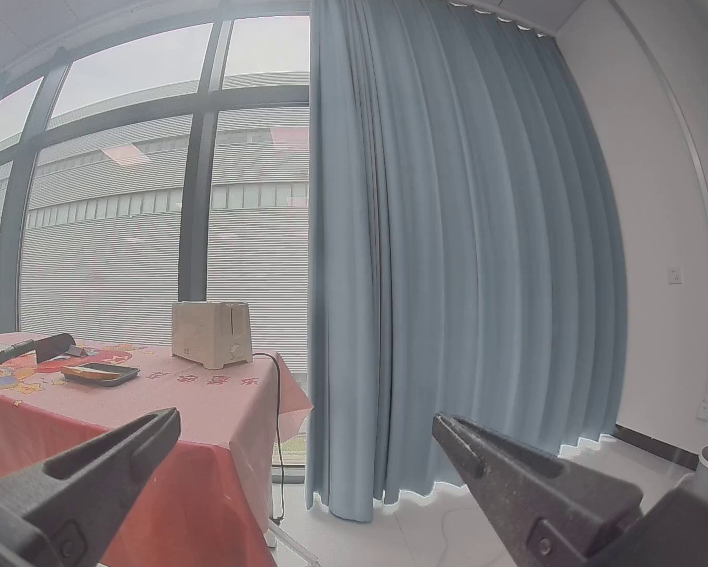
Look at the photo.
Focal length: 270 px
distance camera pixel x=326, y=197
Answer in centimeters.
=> 105.6 centimeters
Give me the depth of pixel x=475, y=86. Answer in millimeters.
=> 1228 millimeters
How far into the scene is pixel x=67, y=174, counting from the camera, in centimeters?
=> 102.0 centimeters
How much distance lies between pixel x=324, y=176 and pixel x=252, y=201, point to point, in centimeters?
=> 39.1 centimeters
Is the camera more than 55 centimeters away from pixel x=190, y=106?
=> yes
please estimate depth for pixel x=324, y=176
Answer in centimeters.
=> 106.7 centimeters
